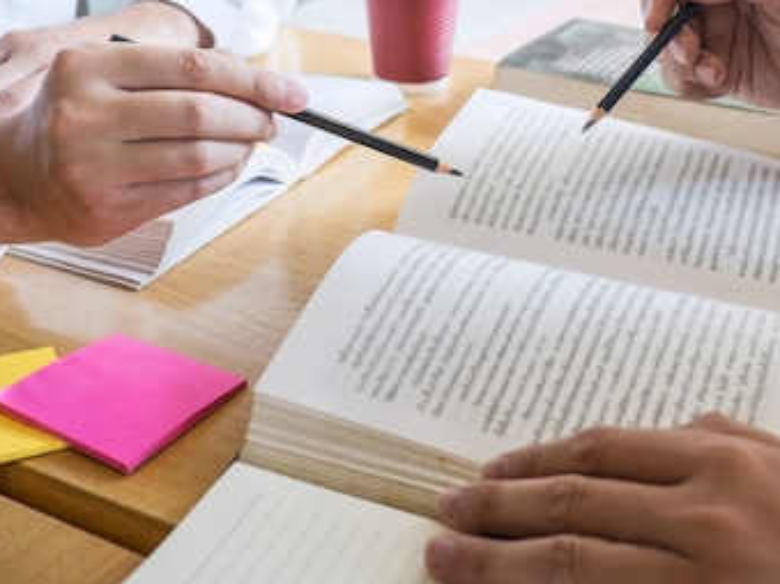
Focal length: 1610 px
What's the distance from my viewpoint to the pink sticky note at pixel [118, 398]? approximately 0.585 m
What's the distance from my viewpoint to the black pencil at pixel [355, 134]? approximately 0.626 m
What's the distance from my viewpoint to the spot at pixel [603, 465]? approximately 0.513 m
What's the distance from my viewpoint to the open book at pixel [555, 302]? approximately 0.601 m
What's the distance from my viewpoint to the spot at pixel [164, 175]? approximately 0.618 m
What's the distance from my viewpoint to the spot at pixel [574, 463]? approximately 0.517 m
